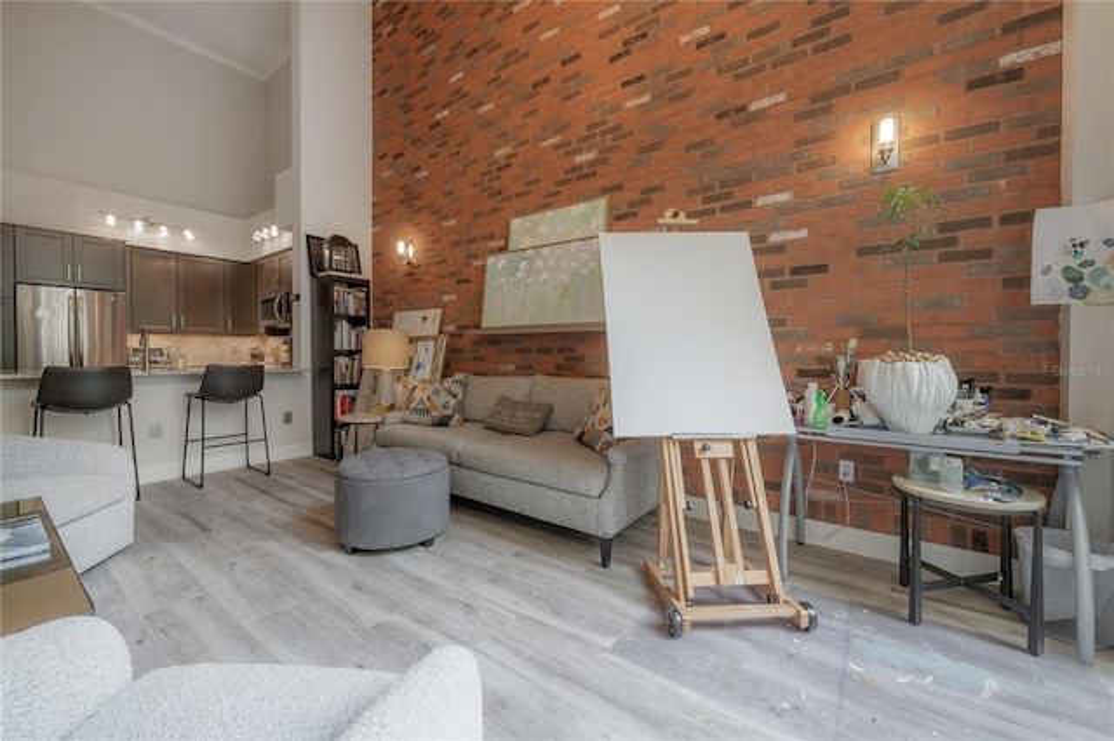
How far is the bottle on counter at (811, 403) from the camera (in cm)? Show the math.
Endpoints: (811, 382), (810, 425)
Actual span ~ 19.9 cm
Span in the image = sqrt((811 - 810)**2 + (425 - 382)**2) = 43 px
Focal length ~ 450 px
Distance from the camera = focal length * actual span / span in the image = 450 * 19.9 / 43 = 208.3 cm
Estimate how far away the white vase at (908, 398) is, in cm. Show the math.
Endpoints: (859, 382), (958, 382)
Actual span ~ 38.9 cm
Span in the image = 958 - 859 = 99 px
Distance from the camera = focal length * actual span / span in the image = 450 * 38.9 / 99 = 176.8 cm
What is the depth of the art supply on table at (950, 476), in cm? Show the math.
Endpoints: (951, 455), (951, 492)
Actual span ~ 14.4 cm
Span in the image = 492 - 455 = 37 px
Distance from the camera = focal length * actual span / span in the image = 450 * 14.4 / 37 = 175.1 cm
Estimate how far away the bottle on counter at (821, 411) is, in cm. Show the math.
Endpoints: (821, 389), (821, 428)
Actual span ~ 17.9 cm
Span in the image = 428 - 389 = 39 px
Distance from the camera = focal length * actual span / span in the image = 450 * 17.9 / 39 = 206.5 cm
